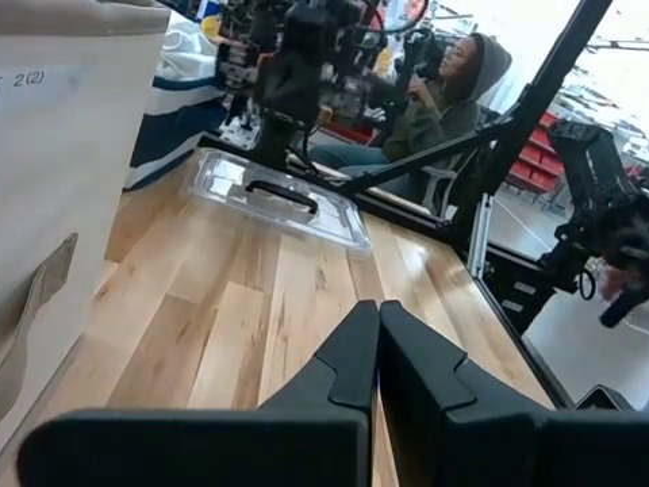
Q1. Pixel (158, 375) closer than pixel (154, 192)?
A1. Yes.

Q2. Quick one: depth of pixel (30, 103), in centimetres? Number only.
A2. 12.4

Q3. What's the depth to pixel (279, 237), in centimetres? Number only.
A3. 52.8

